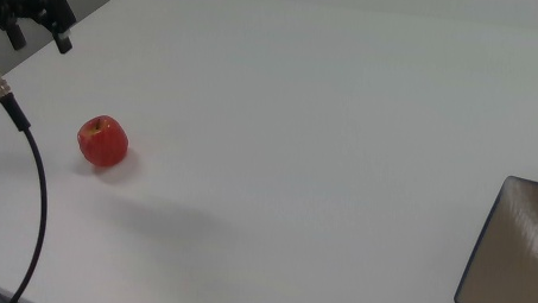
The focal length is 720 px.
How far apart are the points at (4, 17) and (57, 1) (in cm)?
10.4
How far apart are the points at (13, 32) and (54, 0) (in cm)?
12.9
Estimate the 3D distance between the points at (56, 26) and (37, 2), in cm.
4.4
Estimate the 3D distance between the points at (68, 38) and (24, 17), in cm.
7.0
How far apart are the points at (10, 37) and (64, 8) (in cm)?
12.8
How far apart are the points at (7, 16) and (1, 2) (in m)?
0.021
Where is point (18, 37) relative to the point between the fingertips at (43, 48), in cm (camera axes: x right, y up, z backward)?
-4.3, 1.7, -0.6
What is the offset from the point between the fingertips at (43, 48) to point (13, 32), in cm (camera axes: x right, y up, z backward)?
-4.6, 2.4, 0.3
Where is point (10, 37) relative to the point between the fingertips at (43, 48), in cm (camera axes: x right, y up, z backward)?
-5.0, 1.7, 0.5
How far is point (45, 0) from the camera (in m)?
1.059
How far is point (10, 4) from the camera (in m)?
1.085
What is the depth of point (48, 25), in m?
1.090
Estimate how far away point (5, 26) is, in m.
1.124
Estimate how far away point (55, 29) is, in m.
1.089
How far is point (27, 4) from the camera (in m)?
1.079
